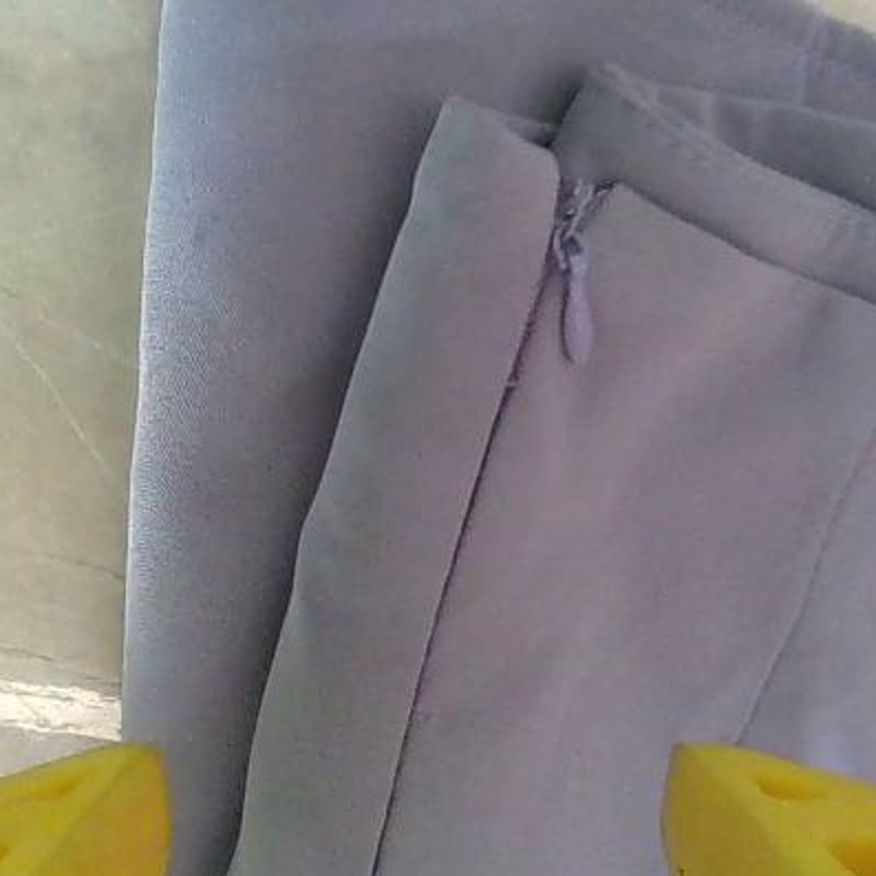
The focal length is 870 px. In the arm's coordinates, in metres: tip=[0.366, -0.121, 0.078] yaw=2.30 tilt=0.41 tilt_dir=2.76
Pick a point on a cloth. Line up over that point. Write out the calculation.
Cloth: pixel (806, 524)
Going straight down, the gripper lands at: (317, 633)
Gap right in the image ≈ 0.095 m
Gap up in the image ≈ 0.004 m
Image right, in the arm's axes = (cos(yaw), sin(yaw)) = (cos(2.30), sin(2.30)) = (-0.666, 0.746)
Image up, in the arm's axes = (-sin(yaw), cos(yaw)) = (-0.746, -0.666)
Move = gap right × image right + gap up × image up = 0.095 × (-0.666, 0.746) + 0.004 × (-0.746, -0.666) = (-0.066, 0.068) m
Target = tip + move = (0.366, -0.121) + (-0.066, 0.068) = (0.300, -0.053) m
Distance to move = √((-0.066)² + 0.068²) = 0.095 m
Lined up already (within 0.02 m)? 0.095 ≥ 0.02, so no
